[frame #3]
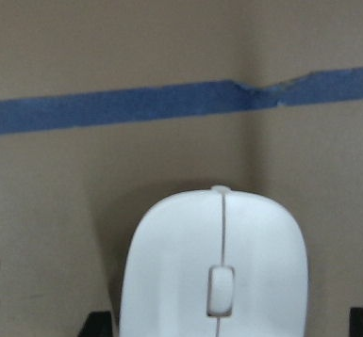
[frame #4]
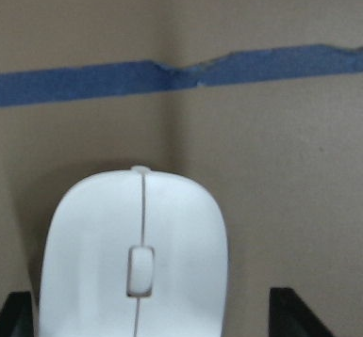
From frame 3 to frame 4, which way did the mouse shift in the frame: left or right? left
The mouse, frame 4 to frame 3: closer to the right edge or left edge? right edge
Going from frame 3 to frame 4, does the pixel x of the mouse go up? no
